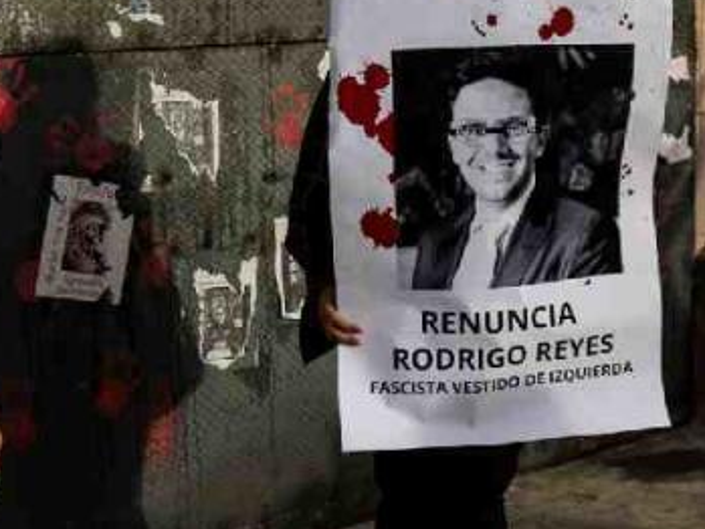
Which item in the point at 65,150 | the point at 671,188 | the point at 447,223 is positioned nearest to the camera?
the point at 447,223

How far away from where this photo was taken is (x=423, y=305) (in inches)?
119

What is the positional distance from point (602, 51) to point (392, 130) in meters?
0.44

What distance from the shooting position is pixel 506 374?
3.03m

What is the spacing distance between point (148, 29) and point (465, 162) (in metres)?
1.27

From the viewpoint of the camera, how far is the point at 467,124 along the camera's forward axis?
298cm

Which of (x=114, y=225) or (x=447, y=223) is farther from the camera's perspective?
(x=114, y=225)

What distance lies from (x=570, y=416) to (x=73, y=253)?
141 centimetres

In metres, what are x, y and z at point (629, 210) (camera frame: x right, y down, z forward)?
(0.54, -0.11, 3.10)

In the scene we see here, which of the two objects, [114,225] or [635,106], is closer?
[635,106]

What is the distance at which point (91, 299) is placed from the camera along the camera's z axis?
3.95 m

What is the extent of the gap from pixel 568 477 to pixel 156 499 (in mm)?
1505

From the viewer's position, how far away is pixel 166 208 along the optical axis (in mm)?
4072

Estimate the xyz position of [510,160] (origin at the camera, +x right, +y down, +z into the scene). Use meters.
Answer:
(0.30, -0.20, 3.01)

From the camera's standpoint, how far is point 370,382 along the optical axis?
3030 mm

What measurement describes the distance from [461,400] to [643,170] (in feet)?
1.90

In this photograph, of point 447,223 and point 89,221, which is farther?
point 89,221

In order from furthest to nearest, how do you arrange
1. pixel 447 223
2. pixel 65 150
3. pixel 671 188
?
1. pixel 671 188
2. pixel 65 150
3. pixel 447 223

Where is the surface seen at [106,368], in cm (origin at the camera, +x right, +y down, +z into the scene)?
(-62, 26, 400)

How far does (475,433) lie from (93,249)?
129 centimetres

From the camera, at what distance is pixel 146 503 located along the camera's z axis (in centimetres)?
413

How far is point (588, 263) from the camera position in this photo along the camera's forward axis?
308 cm

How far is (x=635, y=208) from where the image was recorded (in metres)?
3.11
